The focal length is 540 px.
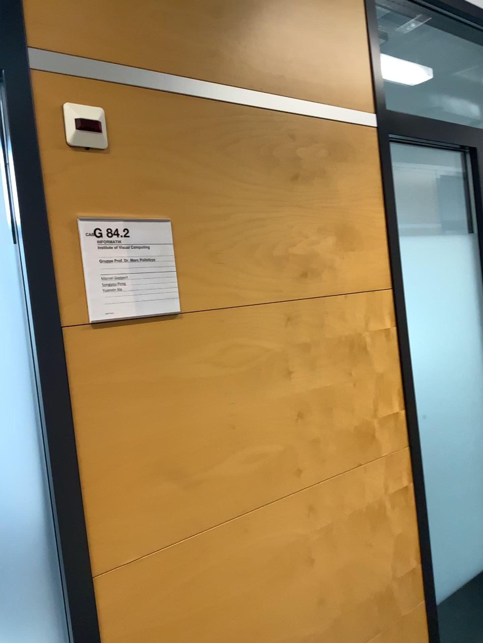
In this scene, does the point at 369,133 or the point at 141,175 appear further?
the point at 369,133

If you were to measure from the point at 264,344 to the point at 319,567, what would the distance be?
2.07 feet

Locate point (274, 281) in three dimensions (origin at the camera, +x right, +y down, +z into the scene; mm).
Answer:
(88, -86, 1394)

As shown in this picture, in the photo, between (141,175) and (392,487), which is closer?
(141,175)

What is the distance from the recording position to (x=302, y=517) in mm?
1412

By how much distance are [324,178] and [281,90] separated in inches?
10.5

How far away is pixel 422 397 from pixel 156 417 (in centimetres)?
108

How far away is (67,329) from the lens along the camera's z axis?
1.05 meters

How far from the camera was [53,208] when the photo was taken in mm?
1043

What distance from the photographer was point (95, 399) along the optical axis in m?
1.08

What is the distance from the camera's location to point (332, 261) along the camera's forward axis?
1529 millimetres

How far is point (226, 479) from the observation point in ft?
4.18

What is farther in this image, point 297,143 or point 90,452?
point 297,143

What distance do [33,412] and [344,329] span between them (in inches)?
35.0

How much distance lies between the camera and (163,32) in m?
1.23

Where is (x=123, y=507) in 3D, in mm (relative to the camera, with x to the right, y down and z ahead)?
(-242, 399, 1104)

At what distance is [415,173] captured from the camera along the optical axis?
180 inches

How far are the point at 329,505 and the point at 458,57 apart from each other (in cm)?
391

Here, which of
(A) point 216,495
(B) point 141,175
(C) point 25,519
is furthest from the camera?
(A) point 216,495

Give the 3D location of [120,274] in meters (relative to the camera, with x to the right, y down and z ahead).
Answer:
(-0.25, -0.09, 1.12)

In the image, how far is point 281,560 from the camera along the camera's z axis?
136 cm

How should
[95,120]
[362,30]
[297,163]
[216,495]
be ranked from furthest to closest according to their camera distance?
[362,30] > [297,163] > [216,495] > [95,120]

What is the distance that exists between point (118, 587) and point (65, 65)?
1060 mm
